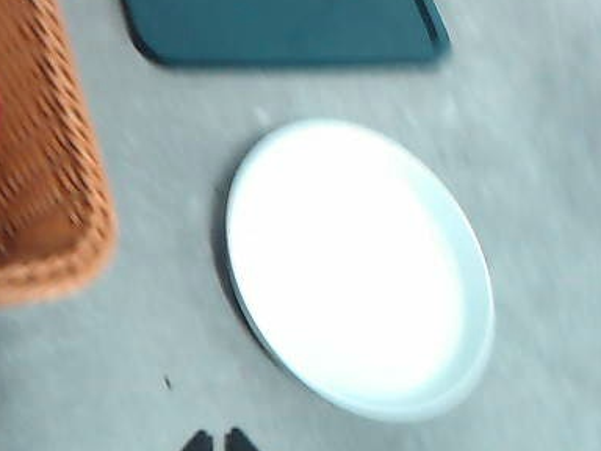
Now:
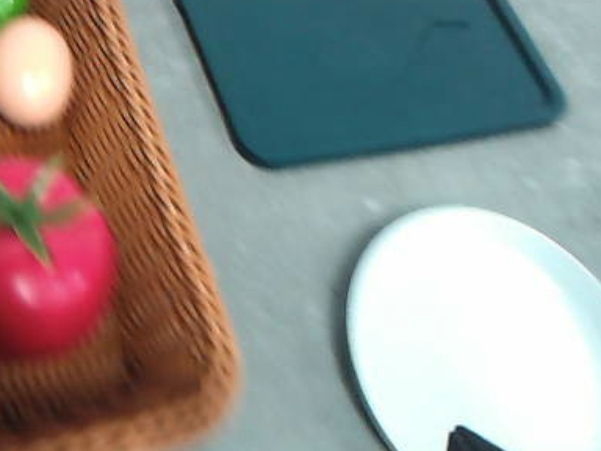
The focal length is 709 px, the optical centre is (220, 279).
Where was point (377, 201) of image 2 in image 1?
[267, 112]
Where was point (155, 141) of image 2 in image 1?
[49, 8]
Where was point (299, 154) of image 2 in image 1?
[195, 55]
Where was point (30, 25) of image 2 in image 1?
out of view
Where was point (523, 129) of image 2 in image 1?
[408, 65]
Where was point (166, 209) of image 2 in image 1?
[54, 74]
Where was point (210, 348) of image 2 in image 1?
[88, 210]
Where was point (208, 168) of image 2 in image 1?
[103, 56]
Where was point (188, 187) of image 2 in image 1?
[80, 71]
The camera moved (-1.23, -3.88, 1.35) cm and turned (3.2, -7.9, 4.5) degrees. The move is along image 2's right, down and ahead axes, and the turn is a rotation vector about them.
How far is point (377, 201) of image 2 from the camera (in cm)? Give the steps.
In image 1: (267, 112)
Lens distortion: small
Without the rotation = (267, 112) rotated by (-3.2, 7.9, -4.5) degrees = (354, 144)
Shift in y = 144 − 201 = -57 px
Pixels from centre = 144 − 279 = -135 px
Depth = (focal length × move down − pixels from centre × move ahead) / shift = (709 × (-3.88) − (-135) × 1.35) / (-57) = (-2750.92 − (-182.25)) / (-57) = -2568.67 / (-57) = 45.1 cm
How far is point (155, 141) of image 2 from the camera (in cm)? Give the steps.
In image 1: (49, 8)
Lens distortion: small
Without the rotation = (49, 8) rotated by (-3.2, 7.9, -4.5) degrees = (134, 68)
Shift in y = 68 − 141 = -73 px
Pixels from centre = 68 − 279 = -211 px
Depth = (focal length × move down − pixels from centre × move ahead) / shift = (709 × (-3.88) − (-211) × 1.35) / (-73) = (-2750.92 − (-284.85)) / (-73) = -2466.07 / (-73) = 33.8 cm
